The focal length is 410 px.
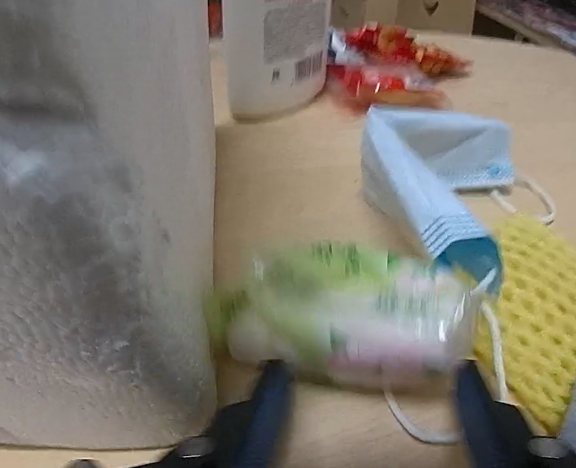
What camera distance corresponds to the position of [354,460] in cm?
11.0

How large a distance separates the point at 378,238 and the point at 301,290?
0.253ft

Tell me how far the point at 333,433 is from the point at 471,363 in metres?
0.050

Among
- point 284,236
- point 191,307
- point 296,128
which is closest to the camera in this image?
point 191,307

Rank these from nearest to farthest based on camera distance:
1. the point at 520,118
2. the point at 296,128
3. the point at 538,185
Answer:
the point at 538,185 → the point at 296,128 → the point at 520,118

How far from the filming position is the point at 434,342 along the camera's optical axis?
94mm

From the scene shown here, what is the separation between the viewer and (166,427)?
10.1cm

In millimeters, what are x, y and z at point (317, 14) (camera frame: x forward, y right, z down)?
(228, 12, -138)

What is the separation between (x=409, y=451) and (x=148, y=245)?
99 millimetres

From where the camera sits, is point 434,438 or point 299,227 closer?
point 434,438

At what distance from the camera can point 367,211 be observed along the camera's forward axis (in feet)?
0.631

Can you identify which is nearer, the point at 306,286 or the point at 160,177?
the point at 160,177

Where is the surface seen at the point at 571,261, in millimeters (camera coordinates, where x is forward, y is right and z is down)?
(139, 117, 10)

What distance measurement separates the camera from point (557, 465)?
5.4 cm

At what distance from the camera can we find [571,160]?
23.2 centimetres

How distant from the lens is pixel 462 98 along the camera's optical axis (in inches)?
11.51

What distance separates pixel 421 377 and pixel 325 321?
3.0 cm

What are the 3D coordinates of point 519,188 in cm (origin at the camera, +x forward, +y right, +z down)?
(20.6, 13.2, -2.8)

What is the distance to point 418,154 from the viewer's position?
0.185 meters

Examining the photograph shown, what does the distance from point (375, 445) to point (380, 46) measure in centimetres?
30.6

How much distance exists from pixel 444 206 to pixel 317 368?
61 mm

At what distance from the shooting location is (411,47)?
0.968 feet

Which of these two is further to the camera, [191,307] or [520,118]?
[520,118]
